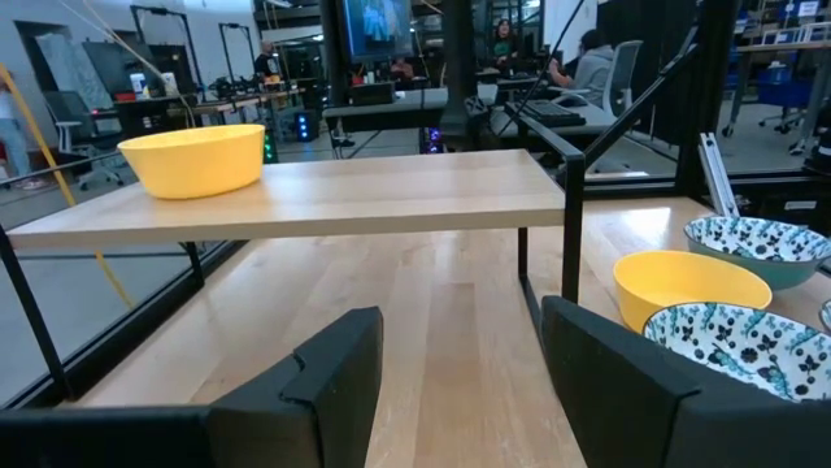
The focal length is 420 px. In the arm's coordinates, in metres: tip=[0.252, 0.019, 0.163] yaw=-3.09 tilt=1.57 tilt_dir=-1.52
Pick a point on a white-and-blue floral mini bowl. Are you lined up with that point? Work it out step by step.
White-and-blue floral mini bowl: at (766, 350)
Spot straight below the gripper: below the picture
Offset right in the picture ≈ 0.234 m
Offset up in the picture ≈ 0.160 m
Picture right, in the arm's axes = (cos(yaw), sin(yaw)) = (cos(-3.09), sin(-3.09)) = (-0.999, -0.052)
Picture up, in the arm's axes = (-sin(yaw), cos(yaw)) = (0.052, -0.999)
Move = offset right × picture right + offset up × picture up = 0.234 × (-0.999, -0.052) + 0.160 × (0.052, -0.999) = (-0.225, -0.172) m
Target = tip + move = (0.252, 0.019) + (-0.225, -0.172) = (0.027, -0.153) m
Length of the move = √((-0.225)² + (-0.172)²) = 0.283 m
Lined up (within 0.02 m)? 0.283 ≥ 0.02, so no
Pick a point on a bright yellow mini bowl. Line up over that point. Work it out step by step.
Bright yellow mini bowl: at (665, 278)
Spot straight below the gripper: below the picture
Offset right in the picture ≈ 0.231 m
Offset up in the picture ≈ 0.289 m
Picture right, in the arm's axes = (cos(yaw), sin(yaw)) = (cos(-3.09), sin(-3.09)) = (-0.999, -0.052)
Picture up, in the arm's axes = (-sin(yaw), cos(yaw)) = (0.052, -0.999)
Move = offset right × picture right + offset up × picture up = 0.231 × (-0.999, -0.052) + 0.289 × (0.052, -0.999) = (-0.216, -0.301) m
Target = tip + move = (0.252, 0.019) + (-0.216, -0.301) = (0.036, -0.282) m
Length of the move = √((-0.216)² + (-0.301)²) = 0.370 m
Lined up to begin with (within 0.02 m)? 0.370 ≥ 0.02, so no
